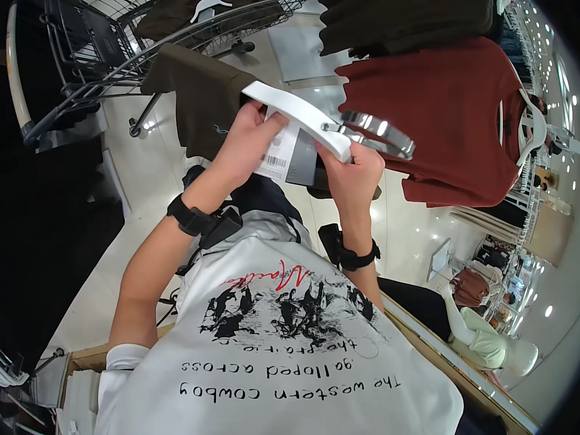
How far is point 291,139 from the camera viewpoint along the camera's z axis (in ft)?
0.885

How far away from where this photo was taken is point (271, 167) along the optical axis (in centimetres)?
28.7

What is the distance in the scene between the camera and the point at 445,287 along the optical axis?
114.1 cm

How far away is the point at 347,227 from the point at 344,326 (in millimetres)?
128

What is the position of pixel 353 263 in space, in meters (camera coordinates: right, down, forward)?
(0.096, 0.069, 0.319)

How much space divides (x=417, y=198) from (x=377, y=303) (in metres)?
0.414

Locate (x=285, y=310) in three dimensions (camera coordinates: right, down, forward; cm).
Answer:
(-0.4, 10.9, 24.7)

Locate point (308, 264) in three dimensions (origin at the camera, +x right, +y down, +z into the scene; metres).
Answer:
(0.029, 0.070, 0.328)

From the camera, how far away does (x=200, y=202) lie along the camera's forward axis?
0.253 meters

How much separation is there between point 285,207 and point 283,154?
28.1 cm

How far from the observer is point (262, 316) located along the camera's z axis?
0.764 ft

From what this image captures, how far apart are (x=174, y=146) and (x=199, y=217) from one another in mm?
1000

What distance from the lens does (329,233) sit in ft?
1.169

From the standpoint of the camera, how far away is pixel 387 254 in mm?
2413

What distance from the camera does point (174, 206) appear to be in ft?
0.811

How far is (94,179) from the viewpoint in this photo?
2.865 feet
